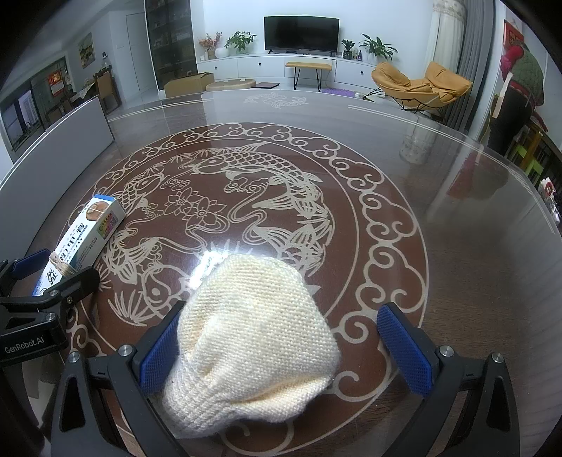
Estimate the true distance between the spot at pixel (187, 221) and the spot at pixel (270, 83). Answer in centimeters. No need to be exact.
285 cm.
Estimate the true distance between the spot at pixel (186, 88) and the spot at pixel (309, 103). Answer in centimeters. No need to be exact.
294 cm.
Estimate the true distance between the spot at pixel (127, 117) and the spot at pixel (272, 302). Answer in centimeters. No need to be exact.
62 cm.
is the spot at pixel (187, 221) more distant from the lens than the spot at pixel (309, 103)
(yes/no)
No.
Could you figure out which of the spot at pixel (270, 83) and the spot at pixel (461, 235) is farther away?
The spot at pixel (270, 83).
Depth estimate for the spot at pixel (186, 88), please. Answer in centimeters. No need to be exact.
220 cm.
